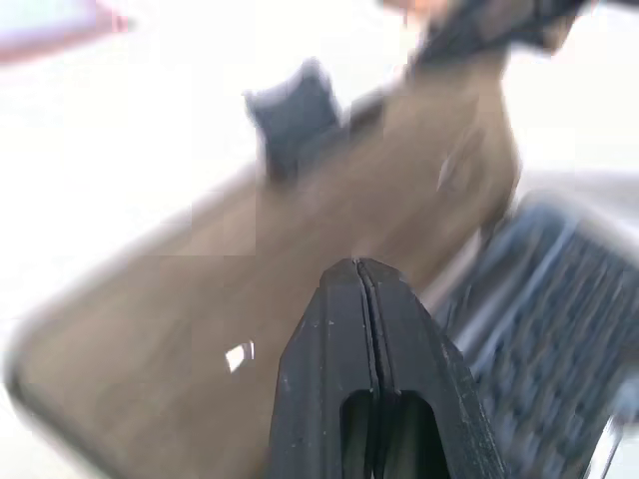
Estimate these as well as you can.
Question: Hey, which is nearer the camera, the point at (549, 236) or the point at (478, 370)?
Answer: Of the point at (549, 236) and the point at (478, 370), the camera is closer to the point at (478, 370).

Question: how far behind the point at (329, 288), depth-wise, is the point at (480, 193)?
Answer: Subtracting the depth of the point at (329, 288) from that of the point at (480, 193) gives 6.8 inches.

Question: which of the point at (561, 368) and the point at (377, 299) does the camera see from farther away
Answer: Of the point at (561, 368) and the point at (377, 299), the more distant from the viewpoint is the point at (561, 368).

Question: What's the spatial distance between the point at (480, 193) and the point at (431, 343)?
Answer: In the real scene, the point at (480, 193) and the point at (431, 343) are separated by 8.2 inches, point to point.

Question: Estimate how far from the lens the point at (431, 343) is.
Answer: The camera is separated from the point at (431, 343) by 2.6 inches.

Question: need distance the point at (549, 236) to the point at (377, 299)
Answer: From the point at (549, 236) to the point at (377, 299) it is 8.2 inches.

